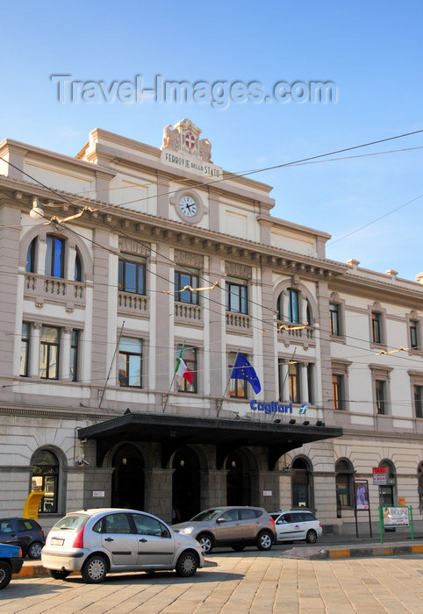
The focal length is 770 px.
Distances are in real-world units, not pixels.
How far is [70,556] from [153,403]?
1511 cm

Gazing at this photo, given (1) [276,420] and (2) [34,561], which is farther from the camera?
(1) [276,420]

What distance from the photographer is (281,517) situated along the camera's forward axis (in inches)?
1140

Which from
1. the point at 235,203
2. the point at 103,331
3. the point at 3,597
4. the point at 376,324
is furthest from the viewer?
the point at 376,324

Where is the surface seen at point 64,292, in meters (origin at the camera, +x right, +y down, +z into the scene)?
(-5.51, -0.54, 28.81)

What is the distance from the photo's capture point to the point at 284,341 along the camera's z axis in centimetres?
3569

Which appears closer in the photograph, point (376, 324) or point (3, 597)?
point (3, 597)

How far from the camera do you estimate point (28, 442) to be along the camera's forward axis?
26.6 m

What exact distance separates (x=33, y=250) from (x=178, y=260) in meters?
6.65

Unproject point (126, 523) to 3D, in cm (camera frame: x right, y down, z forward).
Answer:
(-178, 456, 1619)

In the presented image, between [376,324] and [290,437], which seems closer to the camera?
[290,437]

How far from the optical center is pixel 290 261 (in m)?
36.3

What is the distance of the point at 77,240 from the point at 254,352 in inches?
379

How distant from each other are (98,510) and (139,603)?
3676mm

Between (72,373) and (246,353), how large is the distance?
28.4 ft

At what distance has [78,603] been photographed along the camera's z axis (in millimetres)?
12656

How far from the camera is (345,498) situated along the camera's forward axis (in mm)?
37312

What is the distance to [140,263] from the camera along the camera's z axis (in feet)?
104

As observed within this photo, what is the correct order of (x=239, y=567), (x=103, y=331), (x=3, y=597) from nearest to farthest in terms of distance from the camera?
(x=3, y=597), (x=239, y=567), (x=103, y=331)

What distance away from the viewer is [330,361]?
37.5 meters

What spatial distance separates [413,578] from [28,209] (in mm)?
18598

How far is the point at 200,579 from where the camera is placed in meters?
16.3

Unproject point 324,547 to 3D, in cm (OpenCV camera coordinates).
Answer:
(372, 794, 2533)
